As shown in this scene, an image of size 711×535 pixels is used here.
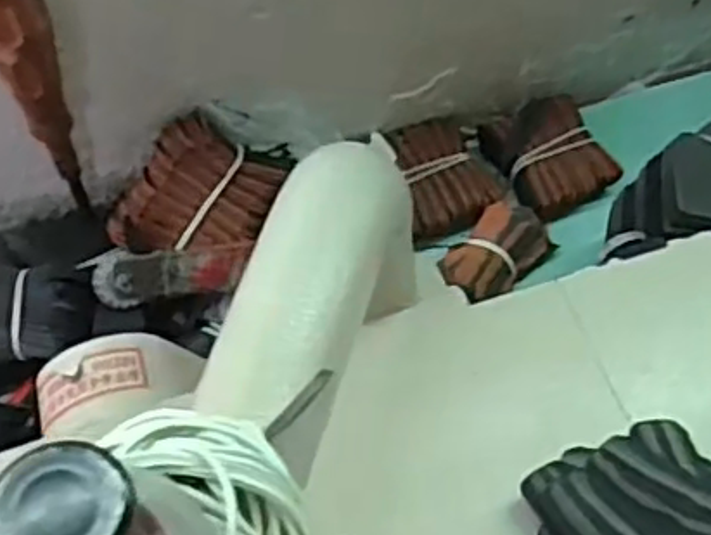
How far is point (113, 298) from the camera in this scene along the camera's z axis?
0.53 meters

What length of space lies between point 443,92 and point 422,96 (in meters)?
0.01

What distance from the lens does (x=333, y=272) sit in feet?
1.03

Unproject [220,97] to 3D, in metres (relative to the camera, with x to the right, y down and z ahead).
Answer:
(-0.075, -0.094, 0.551)

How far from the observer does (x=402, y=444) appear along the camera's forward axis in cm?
39.9

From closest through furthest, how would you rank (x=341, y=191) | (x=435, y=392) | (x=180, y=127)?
(x=341, y=191) < (x=435, y=392) < (x=180, y=127)

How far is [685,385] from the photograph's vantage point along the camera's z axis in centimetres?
41.1

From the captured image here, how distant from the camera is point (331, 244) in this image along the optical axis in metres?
0.32

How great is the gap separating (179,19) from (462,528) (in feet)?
0.98

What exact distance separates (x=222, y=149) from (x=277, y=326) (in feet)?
0.84

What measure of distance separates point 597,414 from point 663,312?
59mm

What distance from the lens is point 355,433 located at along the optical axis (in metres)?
0.40

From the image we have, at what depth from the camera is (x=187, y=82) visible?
544 mm

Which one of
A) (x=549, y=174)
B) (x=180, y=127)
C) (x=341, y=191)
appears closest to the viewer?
(x=341, y=191)

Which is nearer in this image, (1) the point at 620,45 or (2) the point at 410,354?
(2) the point at 410,354

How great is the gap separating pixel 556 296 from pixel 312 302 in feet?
0.54

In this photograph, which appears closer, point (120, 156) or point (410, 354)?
point (410, 354)

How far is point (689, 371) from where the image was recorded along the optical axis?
41.4 cm

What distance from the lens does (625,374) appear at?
41.4cm

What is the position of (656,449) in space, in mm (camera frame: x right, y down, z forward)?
(121, 73, 389)

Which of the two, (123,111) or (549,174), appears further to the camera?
(549,174)

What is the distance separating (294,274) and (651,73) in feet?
1.48

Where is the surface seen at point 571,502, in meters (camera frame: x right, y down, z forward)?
(0.083, 0.090, 0.375)
